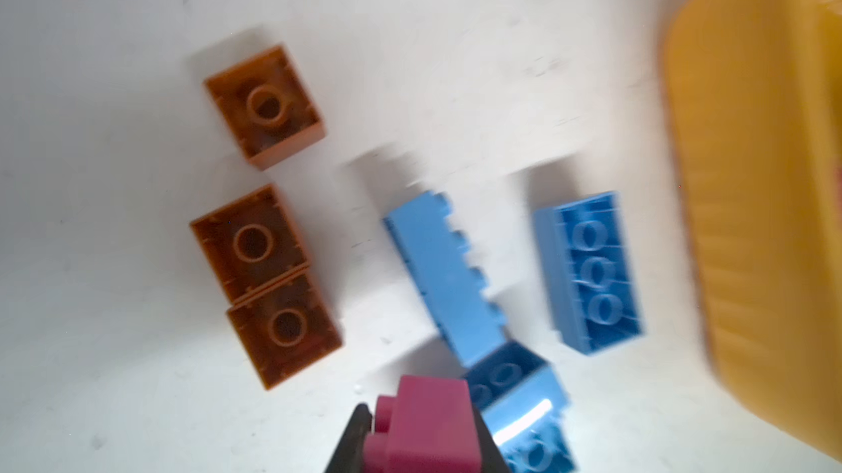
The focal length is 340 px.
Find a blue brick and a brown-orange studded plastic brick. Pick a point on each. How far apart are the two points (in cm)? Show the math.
Blue brick: at (578, 228), depth ~ 14.9 cm
Brown-orange studded plastic brick: at (266, 107), depth ~ 13.2 cm
Difference across the image ~ 13.7 cm
Depth difference = 14.9 - 13.2 = 1.7 cm
Distance = sqrt(difference across the image**2 + depth difference**2) = sqrt(13.7**2 + 1.7**2) = 13.8 cm
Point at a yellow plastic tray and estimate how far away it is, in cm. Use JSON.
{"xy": [782, 46], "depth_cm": 12.3}
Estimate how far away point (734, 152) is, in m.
0.149
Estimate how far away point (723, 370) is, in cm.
18.1
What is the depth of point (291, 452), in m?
0.146
